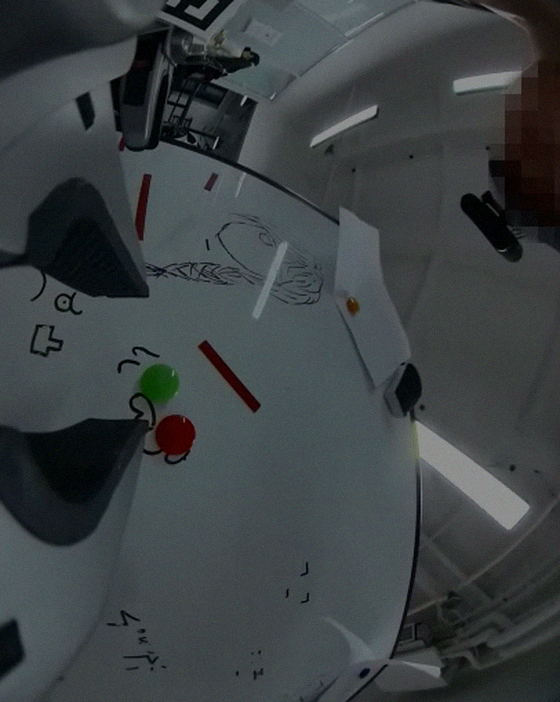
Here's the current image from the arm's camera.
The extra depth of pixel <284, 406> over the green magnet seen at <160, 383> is 0.071 meters.
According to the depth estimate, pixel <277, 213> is 0.329 meters from the camera.
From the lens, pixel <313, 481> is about 0.204 meters away.
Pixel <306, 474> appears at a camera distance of 0.201 meters.
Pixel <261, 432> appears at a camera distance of 0.184 meters.
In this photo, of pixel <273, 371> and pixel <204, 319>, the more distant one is pixel <273, 371>.
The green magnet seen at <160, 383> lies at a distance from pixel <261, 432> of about 0.100 meters.
